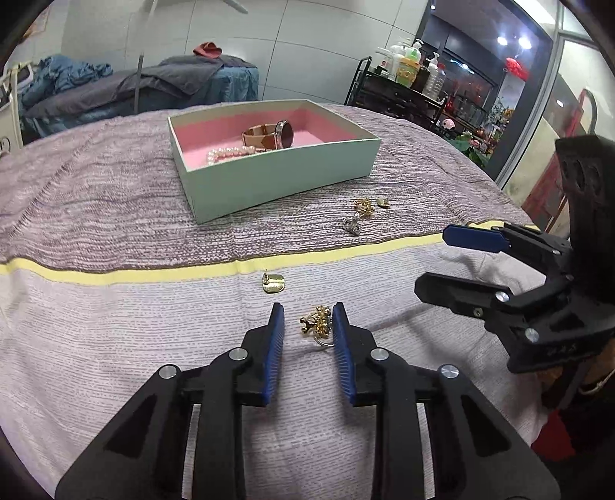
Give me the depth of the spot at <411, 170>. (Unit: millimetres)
305
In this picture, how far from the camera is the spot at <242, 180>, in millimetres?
170
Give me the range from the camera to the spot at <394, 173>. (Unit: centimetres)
28.2
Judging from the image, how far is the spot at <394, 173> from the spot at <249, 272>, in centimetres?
22.9
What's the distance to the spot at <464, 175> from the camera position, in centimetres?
42.1
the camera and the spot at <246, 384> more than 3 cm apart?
Yes
